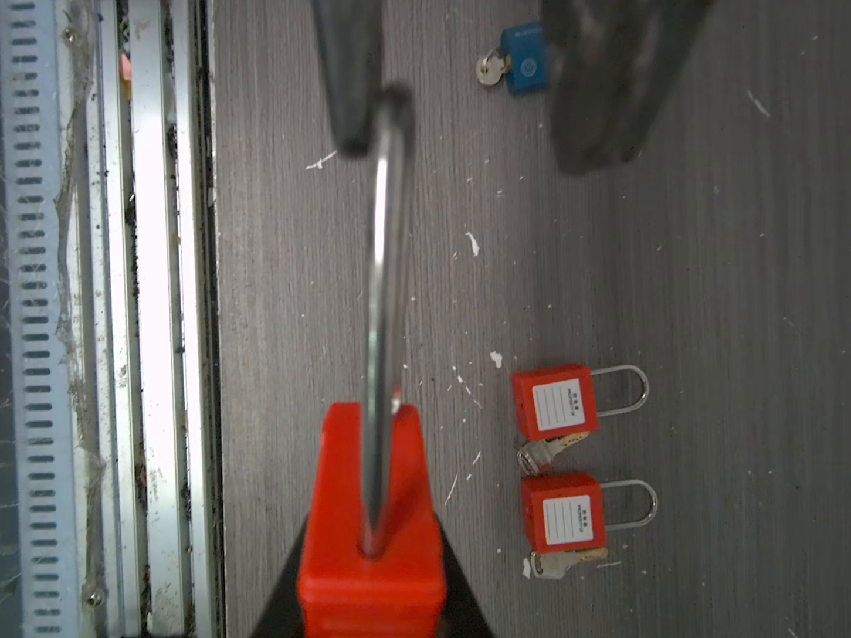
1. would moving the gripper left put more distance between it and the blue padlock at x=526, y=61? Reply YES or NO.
YES
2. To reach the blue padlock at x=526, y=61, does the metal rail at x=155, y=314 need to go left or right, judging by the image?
right
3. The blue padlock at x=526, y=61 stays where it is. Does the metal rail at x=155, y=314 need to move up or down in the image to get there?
up
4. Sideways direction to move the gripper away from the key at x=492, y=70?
left
